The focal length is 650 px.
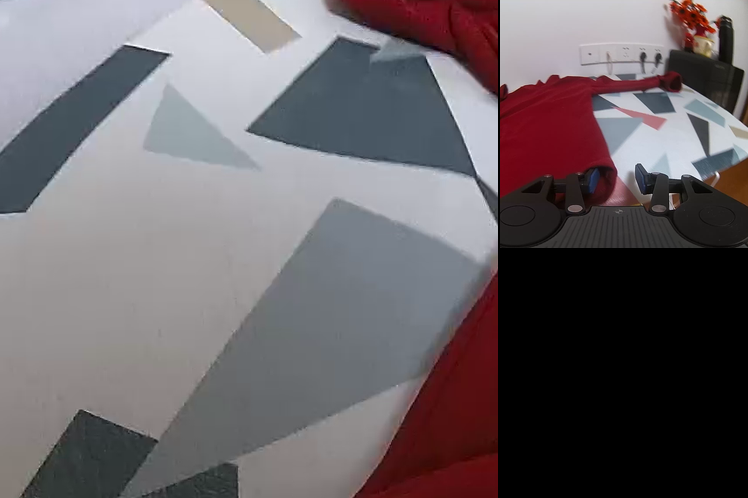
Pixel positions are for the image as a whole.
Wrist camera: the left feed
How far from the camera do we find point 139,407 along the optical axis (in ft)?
0.632

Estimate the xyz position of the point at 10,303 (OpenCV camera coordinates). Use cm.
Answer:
(-8.2, 1.6, 21.5)

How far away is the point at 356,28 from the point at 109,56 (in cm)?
16.9

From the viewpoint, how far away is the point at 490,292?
0.227m

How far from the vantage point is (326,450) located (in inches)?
7.29

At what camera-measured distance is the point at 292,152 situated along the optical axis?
0.291m

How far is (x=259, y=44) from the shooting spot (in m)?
0.366

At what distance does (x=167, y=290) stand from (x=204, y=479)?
0.234 feet

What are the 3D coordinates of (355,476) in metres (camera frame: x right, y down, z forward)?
(0.030, 0.065, 0.179)

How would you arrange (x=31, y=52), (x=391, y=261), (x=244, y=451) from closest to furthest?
(x=244, y=451) → (x=391, y=261) → (x=31, y=52)

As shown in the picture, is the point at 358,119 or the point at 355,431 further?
the point at 358,119

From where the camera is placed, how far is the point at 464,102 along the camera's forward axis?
1.135 feet

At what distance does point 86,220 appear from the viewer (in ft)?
0.800

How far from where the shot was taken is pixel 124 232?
0.796ft

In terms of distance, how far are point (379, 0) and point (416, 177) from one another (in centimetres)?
17.1

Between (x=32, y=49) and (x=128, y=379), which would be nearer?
(x=128, y=379)

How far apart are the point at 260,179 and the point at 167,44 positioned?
11.9 cm

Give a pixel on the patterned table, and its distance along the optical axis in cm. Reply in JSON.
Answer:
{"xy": [112, 291], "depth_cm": 22.3}
